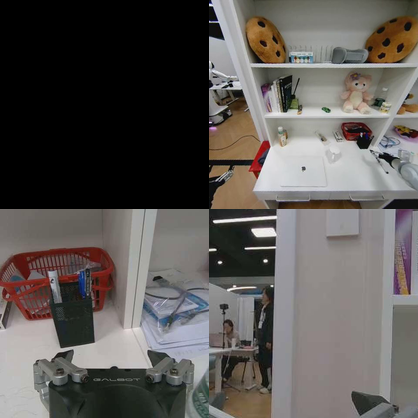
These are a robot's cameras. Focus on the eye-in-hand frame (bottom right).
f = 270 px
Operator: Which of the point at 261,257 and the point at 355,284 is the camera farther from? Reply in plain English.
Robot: I think the point at 261,257.
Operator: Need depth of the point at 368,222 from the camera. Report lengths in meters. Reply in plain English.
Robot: I'd say 0.74 m.
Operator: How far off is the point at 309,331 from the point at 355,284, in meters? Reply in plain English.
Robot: About 0.17 m, straight-line.
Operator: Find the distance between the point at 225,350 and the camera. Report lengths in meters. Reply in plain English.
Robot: 3.58 m from the camera.
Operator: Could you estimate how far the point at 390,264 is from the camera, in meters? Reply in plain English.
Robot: It's about 0.50 m away.
